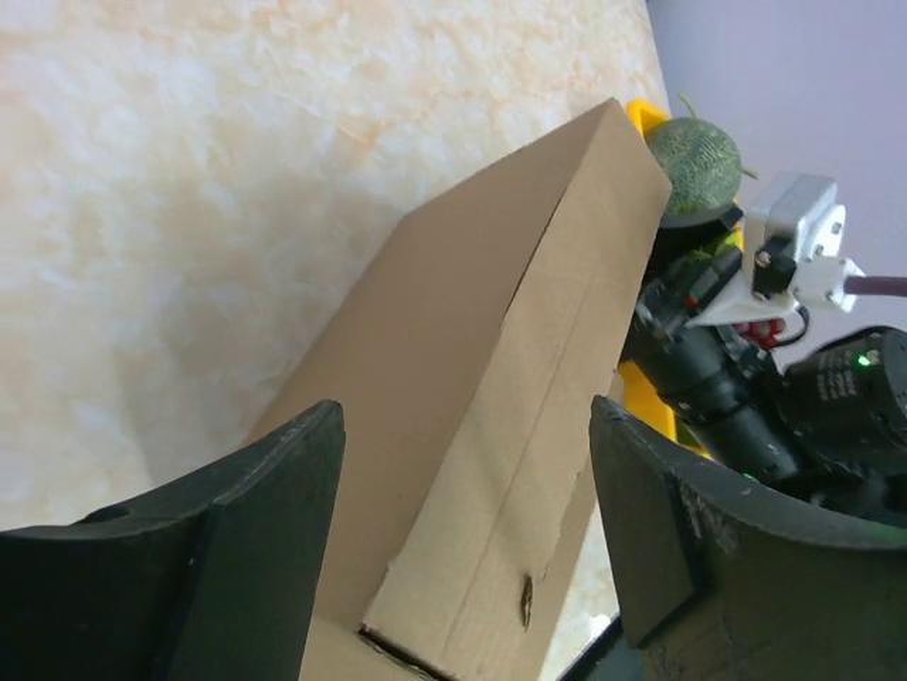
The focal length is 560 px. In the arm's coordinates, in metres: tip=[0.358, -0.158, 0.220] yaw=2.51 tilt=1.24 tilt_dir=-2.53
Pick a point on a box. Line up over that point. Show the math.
Box: at (468, 353)
Spot straight below the gripper: (213, 445)
Error right in the image ≈ 0.034 m
Error up in the image ≈ 0.027 m
Image right, in the arm's axes = (cos(yaw), sin(yaw)) = (cos(2.51), sin(2.51)) = (-0.807, 0.590)
Image up, in the arm's axes = (-sin(yaw), cos(yaw)) = (-0.590, -0.807)
Move = error right * image right + error up * image up = 0.034 * (-0.807, 0.590) + 0.027 * (-0.590, -0.807) = (-0.043, -0.002) m
New position = tip + move = (0.358, -0.158) + (-0.043, -0.002) = (0.315, -0.160) m
Distance to move = sqrt((-0.043)^2 + (-0.002)^2) = 0.043 m
Already lined up (within 0.02 m)? 0.043 >= 0.02, so no
